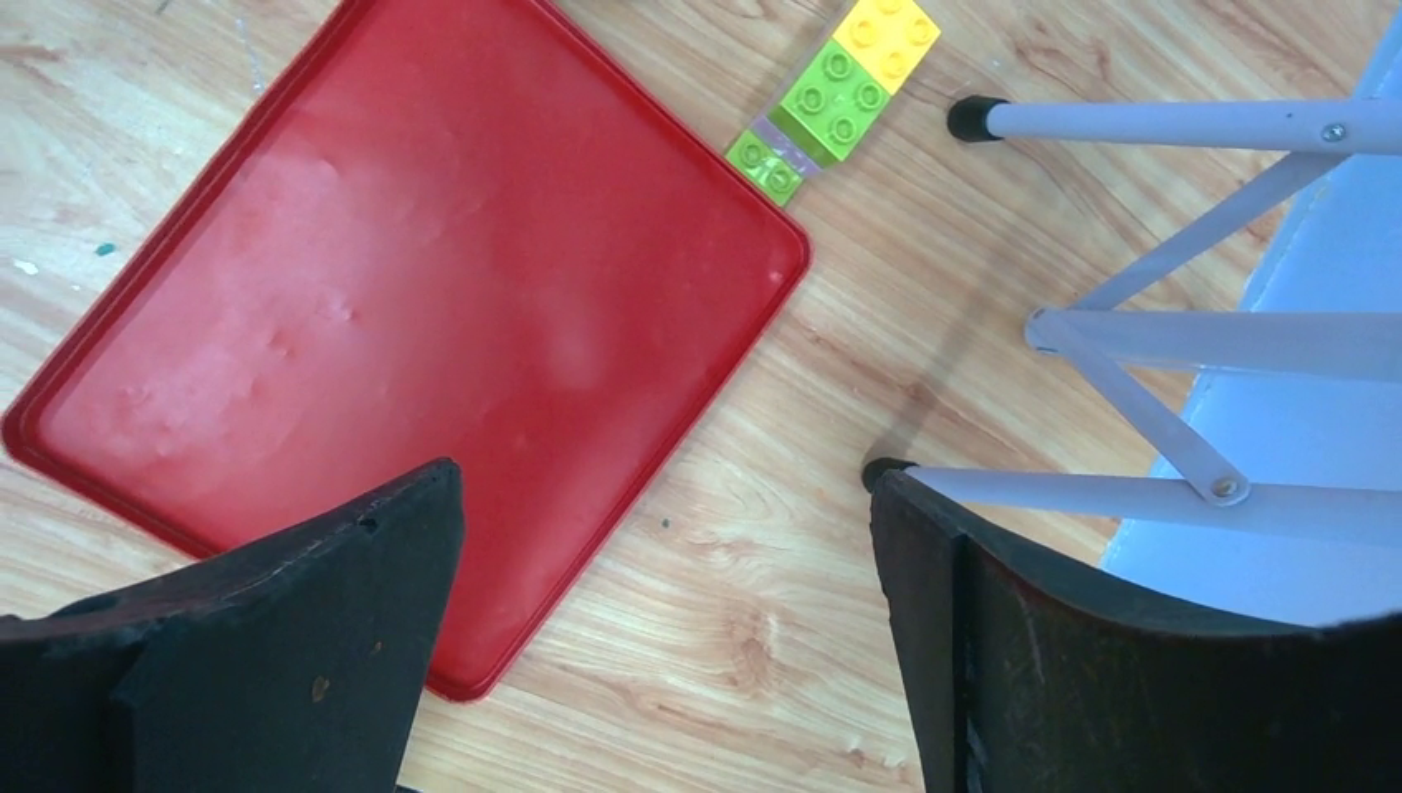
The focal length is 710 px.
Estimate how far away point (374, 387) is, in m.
0.278
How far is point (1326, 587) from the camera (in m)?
0.327
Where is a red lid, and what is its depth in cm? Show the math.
Position in the image: (465, 271)
Edges: (206, 171), (632, 498)
Span in pixels = √((632 - 206)² + (498 - 171)²) = 537 px
Actual span ≈ 20.4 cm
Depth = focal length · actual span / span in pixels = 710 · 20.4 / 537 = 27.0 cm
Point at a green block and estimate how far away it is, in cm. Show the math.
Position in the image: (825, 114)
Edges: (800, 144), (863, 68)
Span in pixels = √((863 - 800)² + (144 - 68)²) = 99 px
Actual span ≈ 3.5 cm
Depth = focal length · actual span / span in pixels = 710 · 3.5 / 99 = 25.1 cm
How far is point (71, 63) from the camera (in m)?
0.244
